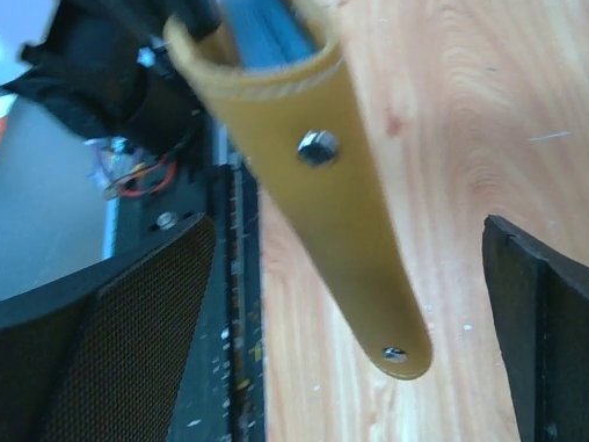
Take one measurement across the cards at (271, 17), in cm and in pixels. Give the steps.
Actual size ~ 1.4 cm
Opposite edges: (233, 32), (294, 9)
Apparent size = sqrt((294 - 233)**2 + (32 - 9)**2) = 65 px
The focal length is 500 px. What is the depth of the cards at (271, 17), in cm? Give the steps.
Distance = focal length * actual size / apparent size = 500 * 1.4 / 65 = 10.8 cm
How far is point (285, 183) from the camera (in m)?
0.09
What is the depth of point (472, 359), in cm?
27.6
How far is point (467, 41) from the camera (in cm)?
35.0
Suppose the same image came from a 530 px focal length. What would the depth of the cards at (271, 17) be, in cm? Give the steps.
Distance = focal length * actual size / apparent size = 530 * 1.4 / 65 = 11.4 cm
